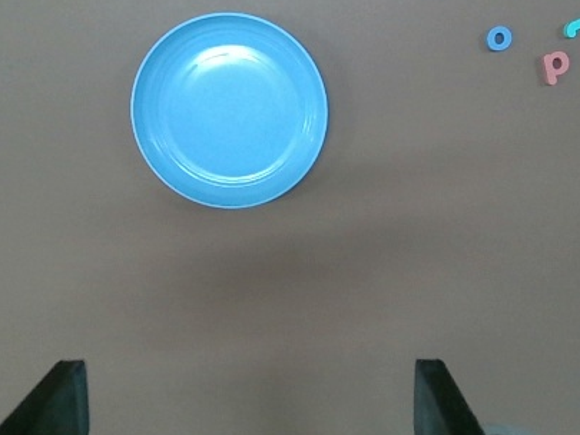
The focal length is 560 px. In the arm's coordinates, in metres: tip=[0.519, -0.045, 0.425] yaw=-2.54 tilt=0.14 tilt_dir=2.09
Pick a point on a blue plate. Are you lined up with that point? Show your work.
Blue plate: at (229, 112)
Spot straight below the gripper: (282, 130)
Offset right in the picture ≈ -0.054 m
Offset up in the picture ≈ 0.020 m
Picture right, in the arm's axes = (cos(yaw), sin(yaw)) = (cos(-2.54), sin(-2.54)) = (-0.824, -0.566)
Picture up, in the arm's axes = (-sin(yaw), cos(yaw)) = (0.566, -0.824)
Move = offset right * picture right + offset up * picture up = -0.054 * (-0.824, -0.566) + 0.020 * (0.566, -0.824) = (0.056, 0.014) m
New position = tip + move = (0.519, -0.045) + (0.056, 0.014) = (0.575, -0.031) m
Length of the move = sqrt(0.056^2 + 0.014^2) = 0.058 m
Lined up (within 0.02 m)? 0.058 >= 0.02, so no
